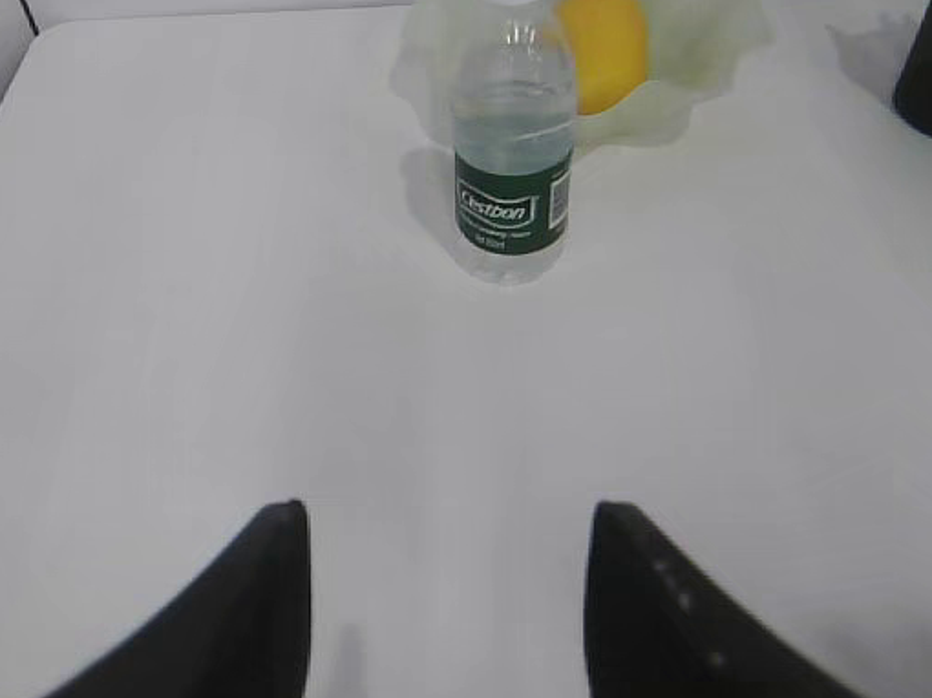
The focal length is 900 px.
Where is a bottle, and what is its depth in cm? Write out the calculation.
Location: (512, 95)
Opposite edges: (452, 108), (576, 108)
Span in the image = 576 − 452 = 124 px
Physical span ≈ 5.6 cm
Distance from the camera = focal length × physical span ÷ span in the image = 900 × 5.6 ÷ 124 = 40.6 cm
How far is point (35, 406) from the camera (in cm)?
43.7
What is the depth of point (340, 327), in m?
0.46
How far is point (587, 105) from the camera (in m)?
0.52
